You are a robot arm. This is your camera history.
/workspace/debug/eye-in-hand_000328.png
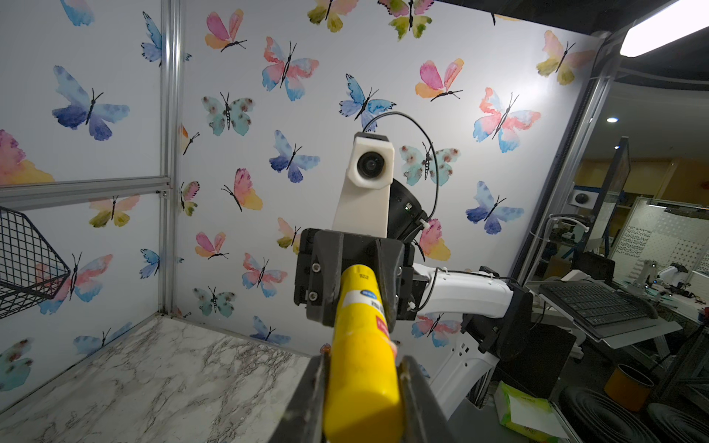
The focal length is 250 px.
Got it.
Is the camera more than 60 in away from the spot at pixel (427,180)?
no
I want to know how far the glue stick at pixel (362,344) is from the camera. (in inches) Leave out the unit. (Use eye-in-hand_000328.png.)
3.5
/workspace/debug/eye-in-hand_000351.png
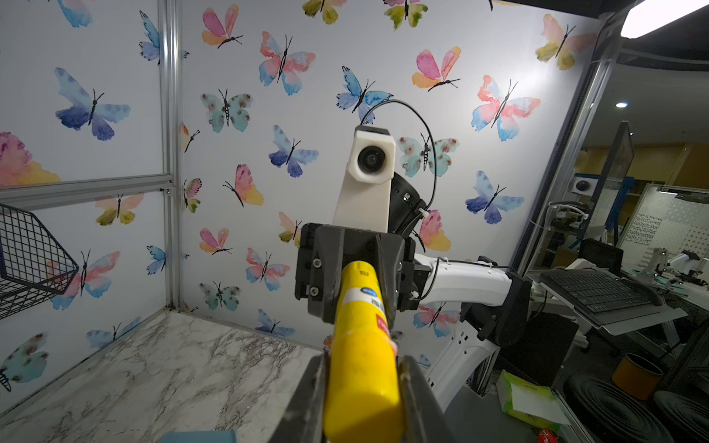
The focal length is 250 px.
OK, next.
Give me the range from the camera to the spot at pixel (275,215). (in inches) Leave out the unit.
28.8
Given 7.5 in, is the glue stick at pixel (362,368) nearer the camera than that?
yes
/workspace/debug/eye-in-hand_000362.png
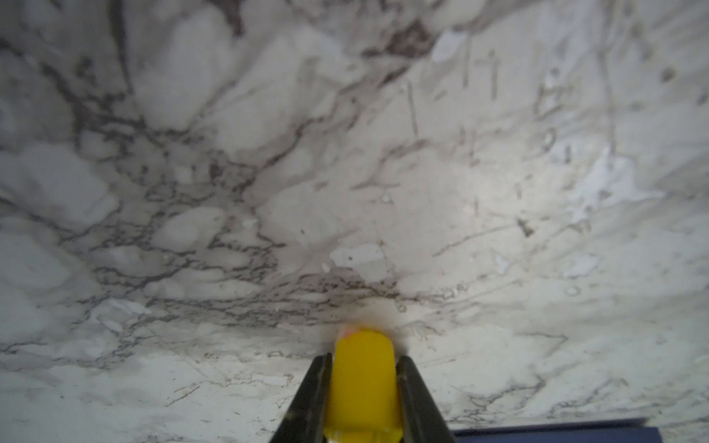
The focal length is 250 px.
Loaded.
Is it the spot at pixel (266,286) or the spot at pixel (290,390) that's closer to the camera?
spot at pixel (266,286)
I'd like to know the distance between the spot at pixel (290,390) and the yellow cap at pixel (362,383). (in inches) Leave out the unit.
2.4
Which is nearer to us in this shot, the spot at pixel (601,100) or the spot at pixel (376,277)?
spot at pixel (601,100)
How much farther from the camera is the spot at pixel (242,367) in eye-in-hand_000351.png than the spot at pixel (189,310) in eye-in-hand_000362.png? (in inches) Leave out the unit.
22.8
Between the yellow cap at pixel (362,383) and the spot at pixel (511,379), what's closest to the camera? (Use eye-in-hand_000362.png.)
yellow cap at pixel (362,383)
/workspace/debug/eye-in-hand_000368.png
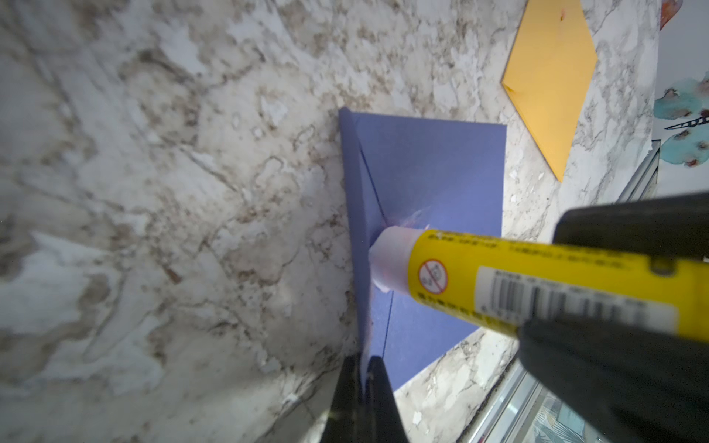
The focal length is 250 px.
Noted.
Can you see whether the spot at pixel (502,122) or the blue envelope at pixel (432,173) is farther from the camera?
spot at pixel (502,122)
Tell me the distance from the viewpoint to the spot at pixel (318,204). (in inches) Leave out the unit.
3.2
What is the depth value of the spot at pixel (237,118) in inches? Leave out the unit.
2.6
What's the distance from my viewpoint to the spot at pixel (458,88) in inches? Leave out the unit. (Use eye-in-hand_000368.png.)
4.5
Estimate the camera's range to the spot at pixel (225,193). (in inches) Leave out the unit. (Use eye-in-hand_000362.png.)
2.5
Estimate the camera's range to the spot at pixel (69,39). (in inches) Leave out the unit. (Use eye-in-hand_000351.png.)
17.8
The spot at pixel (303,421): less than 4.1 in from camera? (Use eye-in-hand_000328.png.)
yes
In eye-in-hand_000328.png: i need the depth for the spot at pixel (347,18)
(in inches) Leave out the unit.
22.9
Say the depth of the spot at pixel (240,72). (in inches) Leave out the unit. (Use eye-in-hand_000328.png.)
24.9
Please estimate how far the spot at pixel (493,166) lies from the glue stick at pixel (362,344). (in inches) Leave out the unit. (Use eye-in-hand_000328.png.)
26.3
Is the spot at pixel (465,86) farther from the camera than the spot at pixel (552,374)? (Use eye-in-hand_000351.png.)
no
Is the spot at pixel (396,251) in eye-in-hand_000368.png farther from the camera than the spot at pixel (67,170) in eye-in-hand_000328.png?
no
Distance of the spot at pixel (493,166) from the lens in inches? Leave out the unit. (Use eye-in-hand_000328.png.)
24.9
